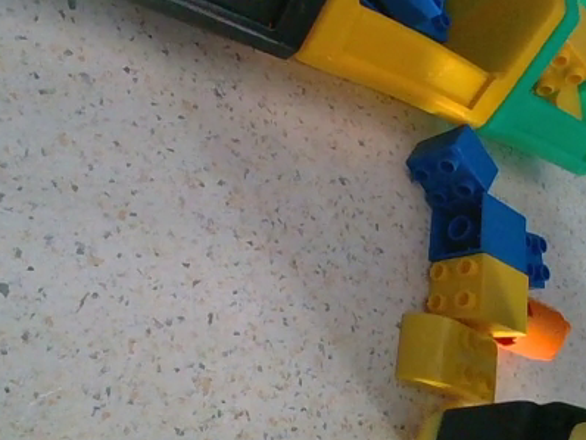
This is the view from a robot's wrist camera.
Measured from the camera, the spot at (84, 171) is 0.194 metres away.
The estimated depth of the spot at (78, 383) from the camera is 0.177 metres.
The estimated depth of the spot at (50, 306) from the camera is 0.177 metres.
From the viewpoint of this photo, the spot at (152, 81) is 0.219 metres away.
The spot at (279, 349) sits 0.228 metres from the camera.
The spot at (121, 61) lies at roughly 0.212 metres from the camera.
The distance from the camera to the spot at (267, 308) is 0.229 metres.
